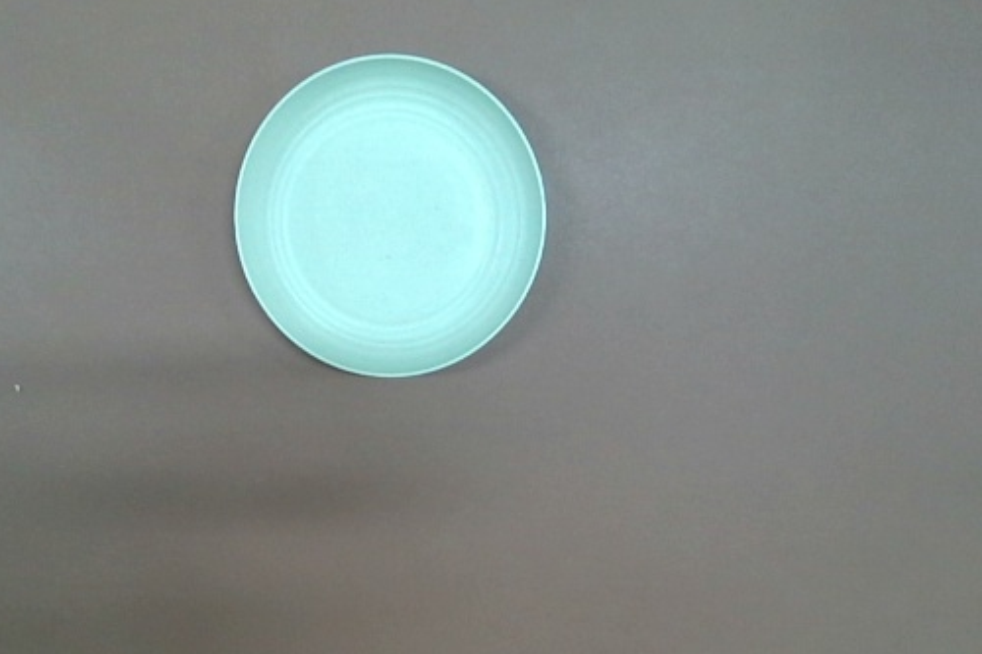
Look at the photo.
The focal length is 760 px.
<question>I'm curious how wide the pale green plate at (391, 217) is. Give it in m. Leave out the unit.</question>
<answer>0.224</answer>
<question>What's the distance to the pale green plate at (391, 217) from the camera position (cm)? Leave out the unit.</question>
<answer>56.5</answer>
